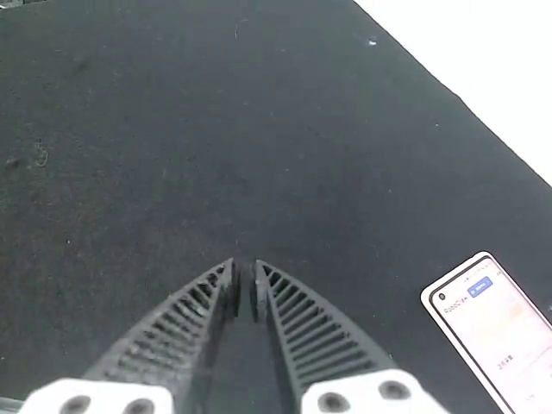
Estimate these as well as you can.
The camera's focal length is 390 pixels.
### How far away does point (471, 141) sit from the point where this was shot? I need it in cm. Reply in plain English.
Approximately 37 centimeters.

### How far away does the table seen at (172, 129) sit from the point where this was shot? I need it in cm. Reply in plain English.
Approximately 33 centimeters.

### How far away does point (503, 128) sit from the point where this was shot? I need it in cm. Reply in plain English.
Approximately 39 centimeters.

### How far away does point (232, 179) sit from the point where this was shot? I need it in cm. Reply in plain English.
Approximately 31 centimeters.

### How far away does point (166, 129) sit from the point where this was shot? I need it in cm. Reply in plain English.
Approximately 32 centimeters.

